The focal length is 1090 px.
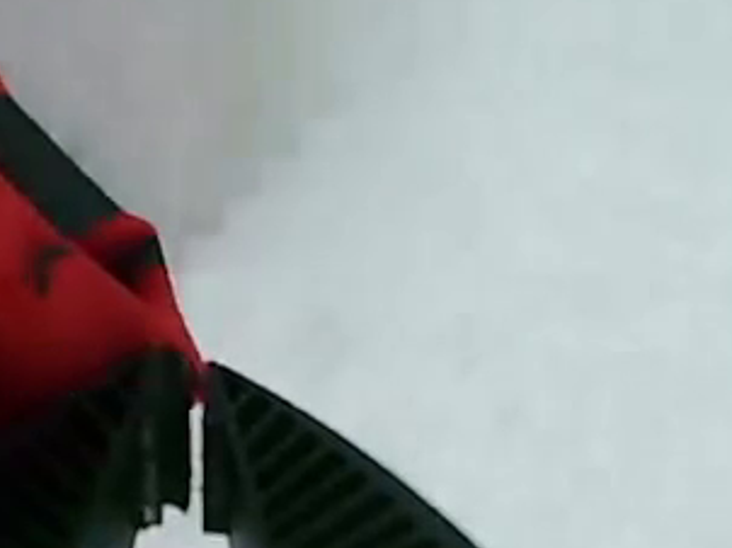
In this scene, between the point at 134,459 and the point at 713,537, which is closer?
the point at 134,459

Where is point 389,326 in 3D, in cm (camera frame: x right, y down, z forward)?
(0.3, 0.7, 15.5)

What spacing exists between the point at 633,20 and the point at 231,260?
2.52 inches

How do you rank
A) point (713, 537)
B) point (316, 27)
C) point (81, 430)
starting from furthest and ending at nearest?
point (713, 537) → point (316, 27) → point (81, 430)

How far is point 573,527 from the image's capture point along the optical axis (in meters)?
0.17

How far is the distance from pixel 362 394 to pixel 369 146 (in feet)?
0.12

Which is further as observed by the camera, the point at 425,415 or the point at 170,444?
the point at 425,415

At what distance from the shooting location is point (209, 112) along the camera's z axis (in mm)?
142

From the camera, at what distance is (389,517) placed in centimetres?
10.6

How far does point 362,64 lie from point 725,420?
7.7 cm

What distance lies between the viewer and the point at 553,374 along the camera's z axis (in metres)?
0.16

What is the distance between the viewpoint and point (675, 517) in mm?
172

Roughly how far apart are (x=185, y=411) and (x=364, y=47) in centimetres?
5.3

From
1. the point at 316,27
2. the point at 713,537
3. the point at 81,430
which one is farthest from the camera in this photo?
the point at 713,537

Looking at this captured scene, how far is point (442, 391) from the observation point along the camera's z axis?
159 mm

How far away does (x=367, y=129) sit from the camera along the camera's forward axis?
14.8 cm

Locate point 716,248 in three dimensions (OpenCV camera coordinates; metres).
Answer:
(0.050, -0.004, 0.164)

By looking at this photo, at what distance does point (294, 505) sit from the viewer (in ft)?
0.35

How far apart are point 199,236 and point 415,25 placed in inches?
1.59

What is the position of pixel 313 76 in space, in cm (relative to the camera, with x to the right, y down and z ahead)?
(-0.7, -2.6, 14.4)

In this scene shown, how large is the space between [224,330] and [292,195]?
21 mm

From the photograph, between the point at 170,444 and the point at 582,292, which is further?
the point at 582,292

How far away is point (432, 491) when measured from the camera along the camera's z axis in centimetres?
16.2
